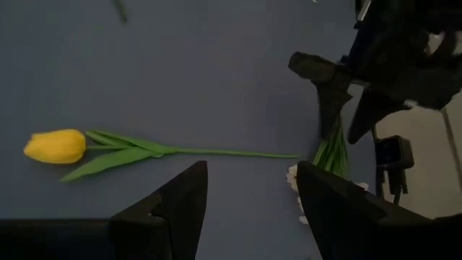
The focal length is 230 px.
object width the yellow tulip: 3 cm
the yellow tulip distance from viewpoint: 22 cm
